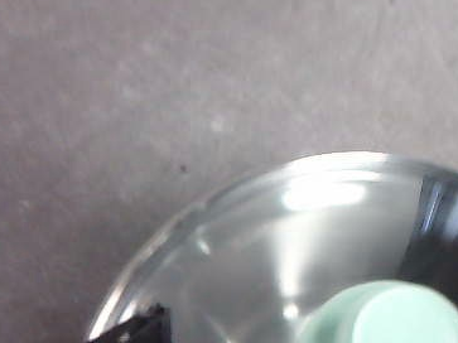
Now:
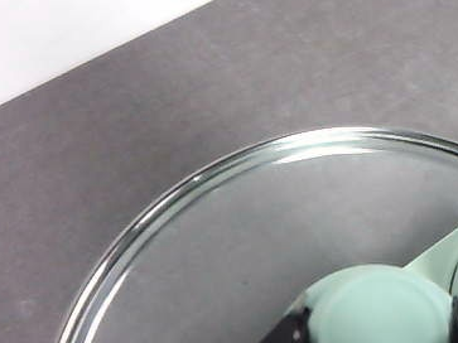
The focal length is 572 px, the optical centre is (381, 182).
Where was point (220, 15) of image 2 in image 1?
out of view
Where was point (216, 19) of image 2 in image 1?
out of view
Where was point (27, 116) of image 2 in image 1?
out of view
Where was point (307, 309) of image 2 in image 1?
on the gripper
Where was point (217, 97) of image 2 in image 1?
out of view
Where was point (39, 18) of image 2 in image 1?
out of view
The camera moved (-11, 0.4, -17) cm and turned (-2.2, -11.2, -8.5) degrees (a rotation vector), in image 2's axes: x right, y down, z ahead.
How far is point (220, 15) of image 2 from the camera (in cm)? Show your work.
Same point in image 1: out of view, so can't triangulate
Estimated depth ≈ 60.9 cm
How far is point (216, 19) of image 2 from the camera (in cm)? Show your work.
Same point in image 1: out of view, so can't triangulate
Estimated depth ≈ 60.5 cm
